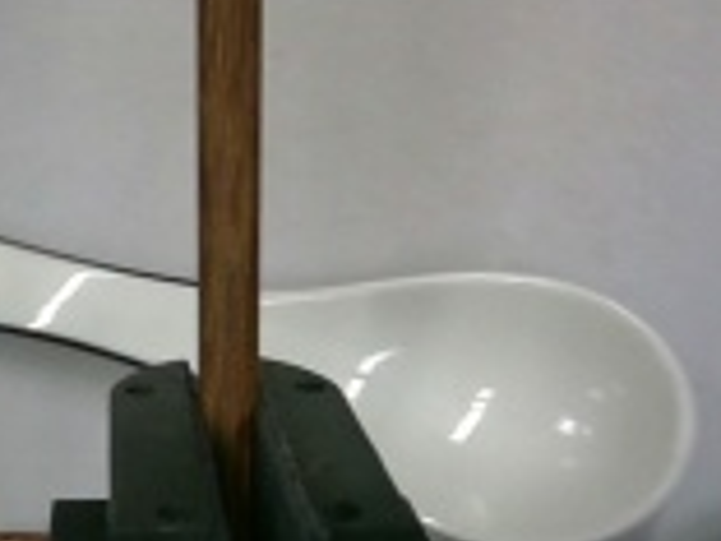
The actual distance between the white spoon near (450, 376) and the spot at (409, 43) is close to 6.2cm.
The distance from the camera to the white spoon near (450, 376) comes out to 16.5cm.
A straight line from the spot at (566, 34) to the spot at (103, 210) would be 8.7cm long.
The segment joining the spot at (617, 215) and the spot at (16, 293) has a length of 10.3cm.
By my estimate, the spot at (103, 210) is 17.5cm from the camera.
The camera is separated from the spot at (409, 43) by 18.9cm.
